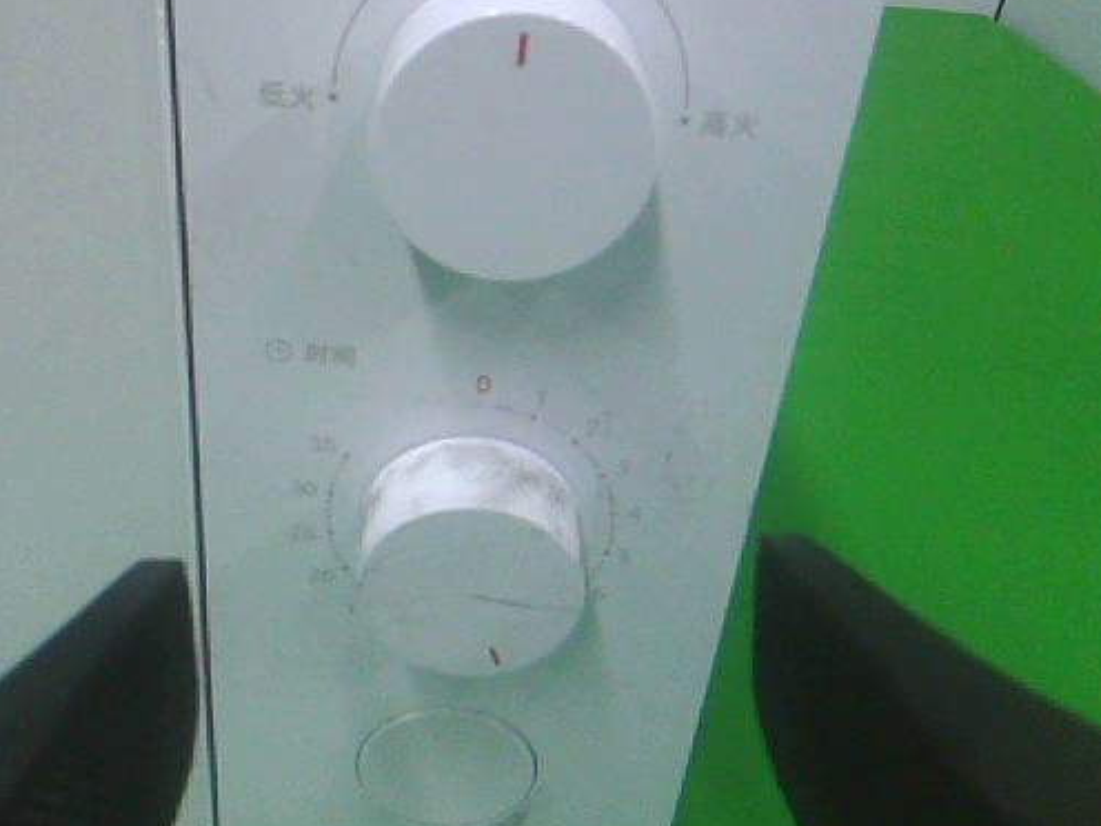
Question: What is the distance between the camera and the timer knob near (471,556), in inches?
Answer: 6.7 inches

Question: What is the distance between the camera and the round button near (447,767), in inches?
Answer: 8.5 inches

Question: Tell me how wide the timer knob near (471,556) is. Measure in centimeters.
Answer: 3.4 centimeters

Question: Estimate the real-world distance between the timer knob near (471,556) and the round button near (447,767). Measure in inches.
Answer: 2.7 inches

